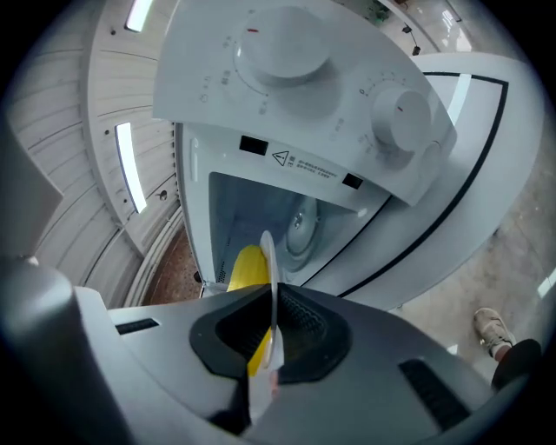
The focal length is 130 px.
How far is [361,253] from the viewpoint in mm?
184

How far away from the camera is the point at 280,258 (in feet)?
1.277

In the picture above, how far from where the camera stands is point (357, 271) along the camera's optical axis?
0.608 feet

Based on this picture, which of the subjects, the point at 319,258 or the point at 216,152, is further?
the point at 319,258

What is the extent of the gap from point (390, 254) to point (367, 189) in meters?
0.094

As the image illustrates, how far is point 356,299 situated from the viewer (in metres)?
0.176

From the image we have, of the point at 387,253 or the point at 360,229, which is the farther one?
the point at 360,229

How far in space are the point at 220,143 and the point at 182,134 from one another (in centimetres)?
3.8

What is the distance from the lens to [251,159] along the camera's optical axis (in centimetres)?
11.3

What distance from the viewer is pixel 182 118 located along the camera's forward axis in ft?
0.219

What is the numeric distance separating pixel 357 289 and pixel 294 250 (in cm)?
17.6

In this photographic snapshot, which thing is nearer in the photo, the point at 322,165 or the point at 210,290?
the point at 322,165

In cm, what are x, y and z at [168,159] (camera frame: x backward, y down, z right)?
(-215.3, -128.5, -229.4)

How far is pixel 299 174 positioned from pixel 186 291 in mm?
2717

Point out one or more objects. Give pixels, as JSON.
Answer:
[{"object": "plate", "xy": [272, 261]}, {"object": "corn", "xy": [247, 265]}]

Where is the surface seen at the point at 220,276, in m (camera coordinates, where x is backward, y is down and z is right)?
(-0.304, 0.144, -0.147)

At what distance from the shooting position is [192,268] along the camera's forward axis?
2.209 m

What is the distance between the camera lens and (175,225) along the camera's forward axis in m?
2.471
